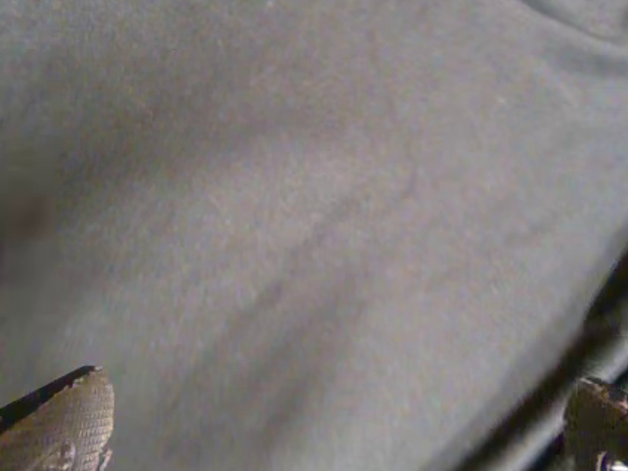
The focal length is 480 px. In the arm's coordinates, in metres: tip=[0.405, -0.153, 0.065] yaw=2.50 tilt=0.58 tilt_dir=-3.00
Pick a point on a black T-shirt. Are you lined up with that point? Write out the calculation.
Black T-shirt: at (310, 179)
Spot straight below the gripper: (246, 310)
Offset right in the picture ~ 0.022 m
Offset up in the picture ~ 0.045 m
Picture right, in the arm's axes = (cos(yaw), sin(yaw)) = (cos(2.50), sin(2.50)) = (-0.801, 0.598)
Picture up, in the arm's axes = (-sin(yaw), cos(yaw)) = (-0.598, -0.801)
Move = offset right * picture right + offset up * picture up = 0.022 * (-0.801, 0.598) + 0.045 * (-0.598, -0.801) = (-0.045, -0.023) m
New position = tip + move = (0.405, -0.153) + (-0.045, -0.023) = (0.360, -0.176) m
Length of the move = sqrt((-0.045)**2 + (-0.023)**2) = 0.051 m
Lined up (within 0.02 m)? 0.051 >= 0.02, so no
